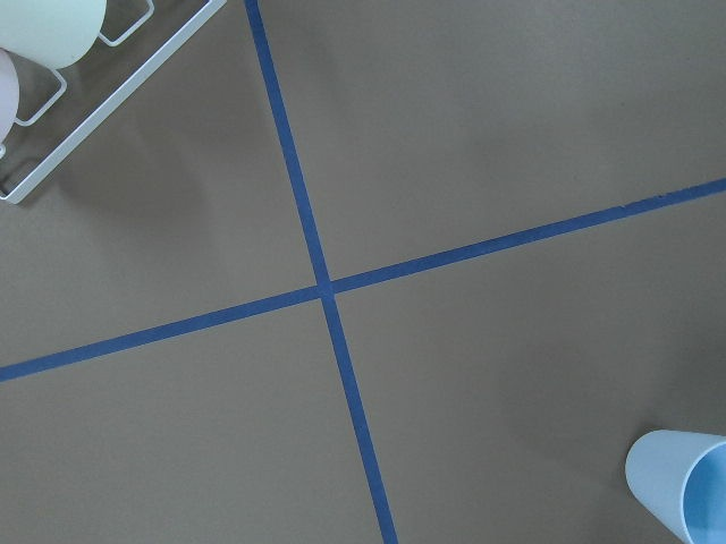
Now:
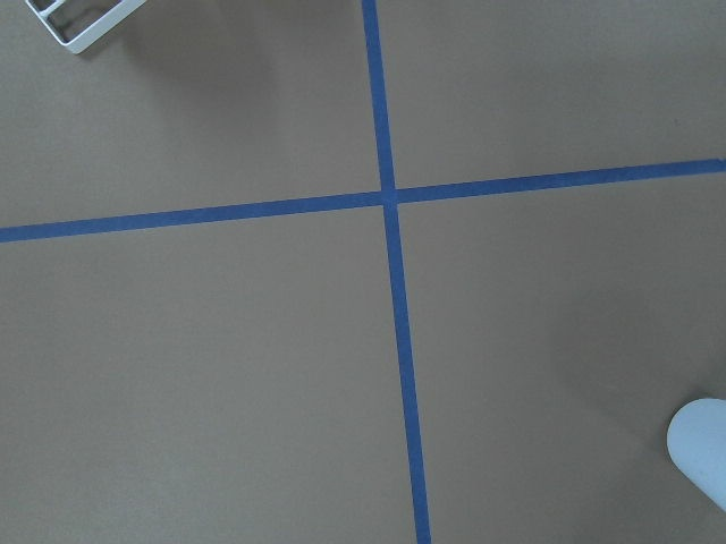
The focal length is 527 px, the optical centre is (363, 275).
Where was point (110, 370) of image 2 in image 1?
[80, 500]
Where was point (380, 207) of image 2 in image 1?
[318, 301]
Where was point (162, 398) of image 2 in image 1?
[135, 520]
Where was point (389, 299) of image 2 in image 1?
[340, 386]
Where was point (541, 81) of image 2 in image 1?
[446, 163]
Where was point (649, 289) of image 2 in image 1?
[581, 336]
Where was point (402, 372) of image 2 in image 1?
[363, 454]
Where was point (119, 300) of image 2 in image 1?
[81, 430]
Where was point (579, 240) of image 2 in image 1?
[507, 301]
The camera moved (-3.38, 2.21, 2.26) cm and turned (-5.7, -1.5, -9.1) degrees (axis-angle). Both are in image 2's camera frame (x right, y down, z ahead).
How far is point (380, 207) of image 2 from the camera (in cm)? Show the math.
Match in image 1: (318, 301)
Lens distortion: small
With the camera's turn undone = (318, 301) rotated by (5.7, 1.5, 9.1) degrees = (332, 242)
Disparity in x = 332 - 380 = -48 px
Pixels from centre = 332 - 363 = -31 px
Depth = (focal length * move right - pixels from centre * move ahead) / disparity = (527 * (-3.38) - (-31) * 2.26) / (-48) = (-1781.26 - (-70.06)) / (-48) = -1711.2 / (-48) = 35.6 cm
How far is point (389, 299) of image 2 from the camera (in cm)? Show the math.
Match in image 1: (340, 386)
Lens distortion: small
With the camera's turn undone = (340, 386) rotated by (5.7, 1.5, 9.1) degrees = (341, 328)
Disparity in x = 341 - 389 = -48 px
Pixels from centre = 341 - 363 = -22 px
Depth = (focal length * move right - pixels from centre * move ahead) / disparity = (527 * (-3.38) - (-22) * 2.26) / (-48) = (-1781.26 - (-49.72)) / (-48) = -1731.54 / (-48) = 36.1 cm
